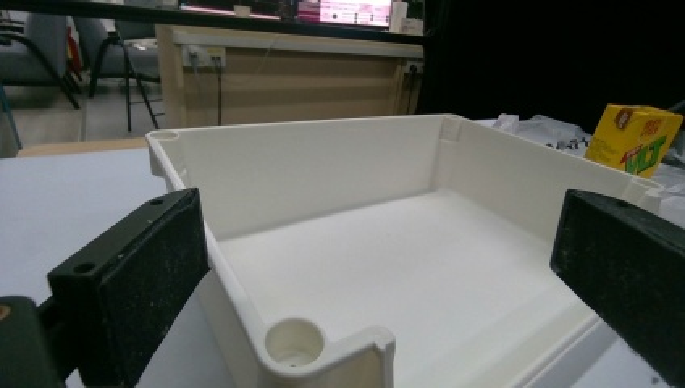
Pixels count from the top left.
**Which has the larger distance to the camera, the point at <105, 84> or the tray seen at <323, 170>?**
point at <105, 84>

**Which has the larger distance to the camera, the point at <256, 298> or the point at <346, 60>?**
point at <346, 60>

**Which has the larger distance to the camera, the point at <372, 228> or the point at <44, 68>?**
point at <44, 68>

**Find the distance between the point at <530, 206> and the camera. (Unit: millimetres) Leave out the unit.**
315

**depth from camera for the point at <349, 154>
(Unit: millimetres) Leave out the unit.**
307

